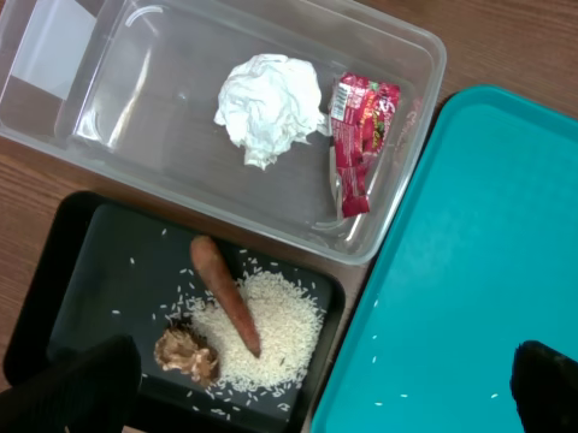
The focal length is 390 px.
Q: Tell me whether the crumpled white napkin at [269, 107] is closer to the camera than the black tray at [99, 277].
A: Yes.
